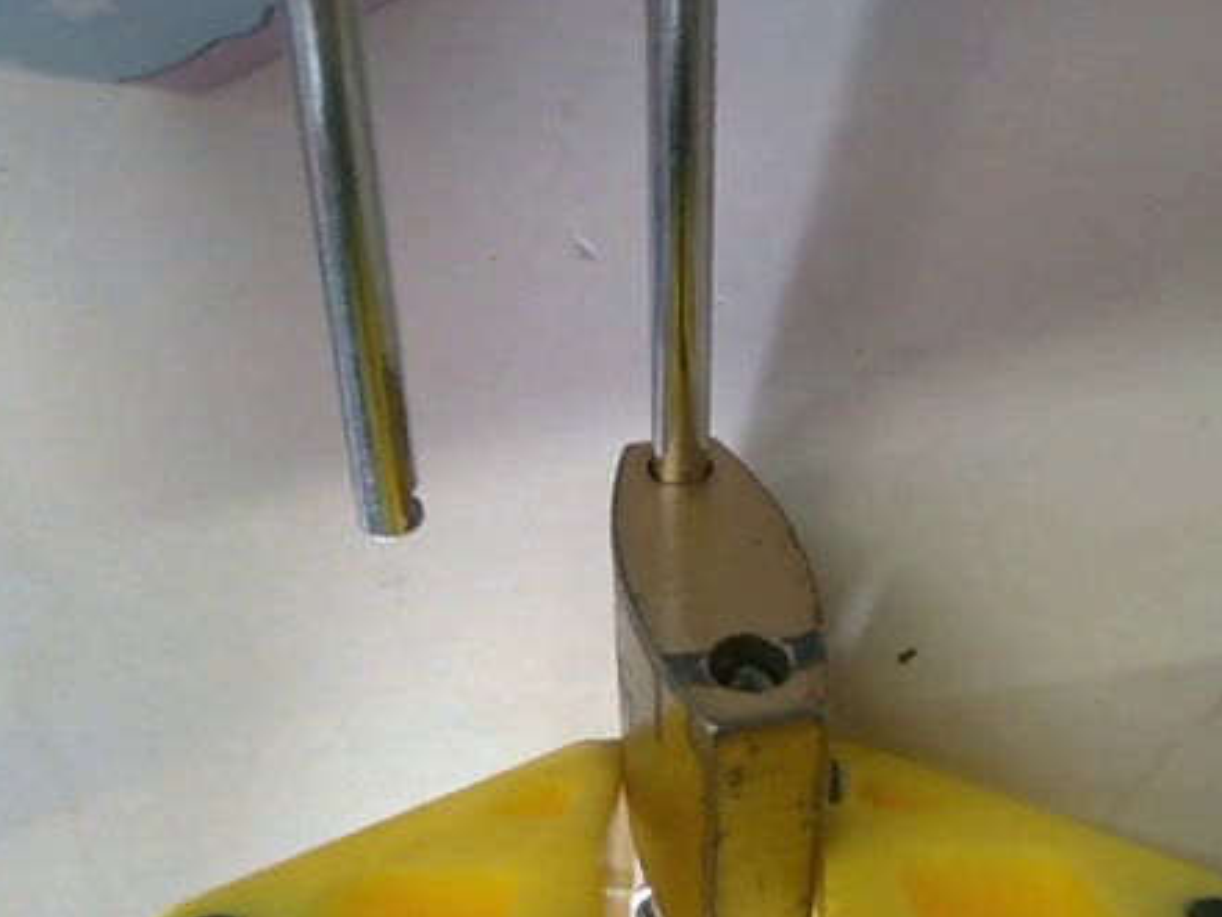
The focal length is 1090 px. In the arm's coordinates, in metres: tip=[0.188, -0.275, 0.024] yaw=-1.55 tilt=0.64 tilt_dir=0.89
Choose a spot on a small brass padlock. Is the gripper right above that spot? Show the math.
Small brass padlock: at (730, 760)
Where the gripper would land: (717, 791)
Error right in the picture: about 0.014 m
Error up in the picture: about 0.015 m
Picture right, in the arm's axes = (cos(yaw), sin(yaw)) = (cos(-1.55), sin(-1.55)) = (0.021, -1.000)
Picture up, in the arm's axes = (-sin(yaw), cos(yaw)) = (1.000, 0.021)
Move = error right * picture right + error up * picture up = 0.014 * (0.021, -1.000) + 0.015 * (1.000, 0.021) = (0.015, -0.014) m
New position = tip + move = (0.188, -0.275) + (0.015, -0.014) = (0.203, -0.289) m
Distance to move = sqrt(0.015^2 + (-0.014)^2) = 0.021 m
Lined up (within 0.02 m)? 0.021 >= 0.02, so no
